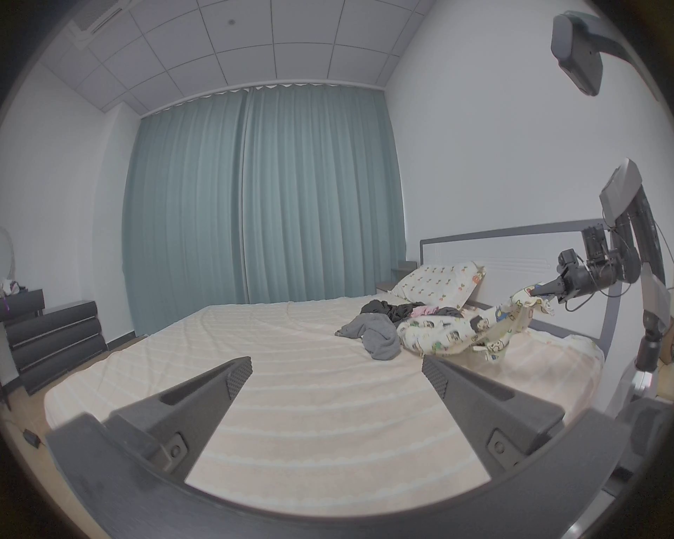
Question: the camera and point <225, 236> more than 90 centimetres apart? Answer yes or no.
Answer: yes

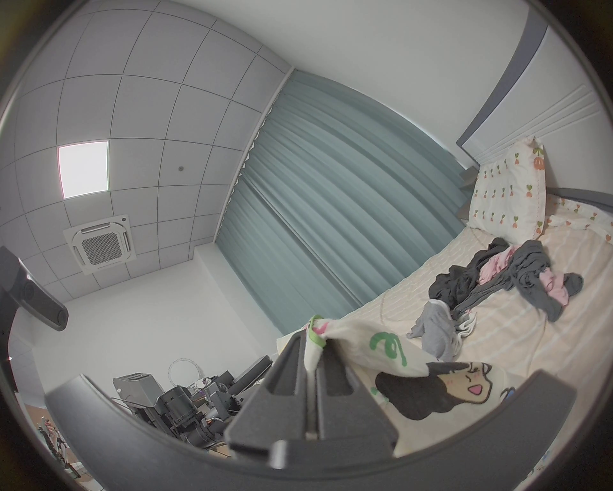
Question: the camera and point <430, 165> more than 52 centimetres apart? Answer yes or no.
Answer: yes

